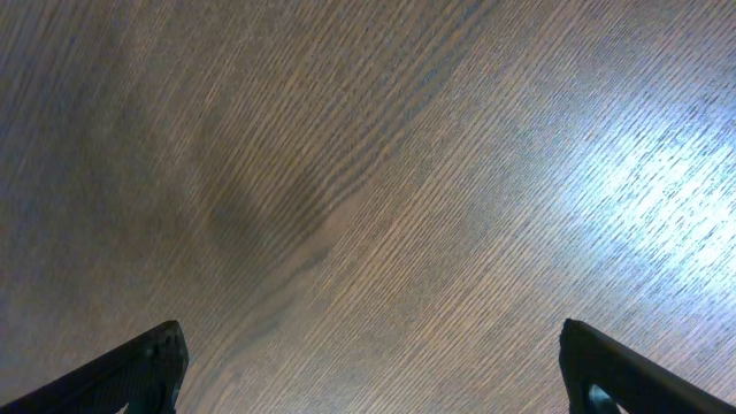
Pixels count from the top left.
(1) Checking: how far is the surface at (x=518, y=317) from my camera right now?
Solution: That's 20.5 centimetres.
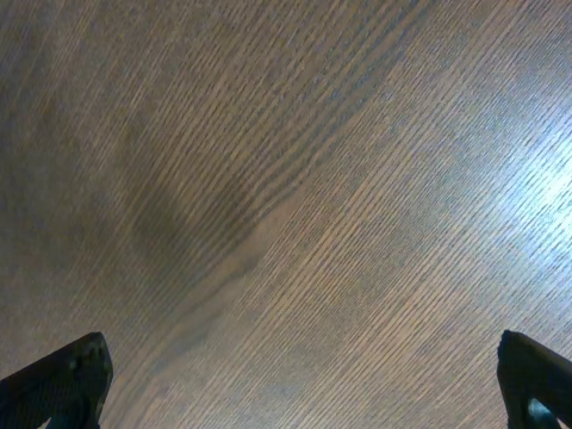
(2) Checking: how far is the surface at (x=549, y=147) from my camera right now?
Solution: That's 17.9 centimetres.
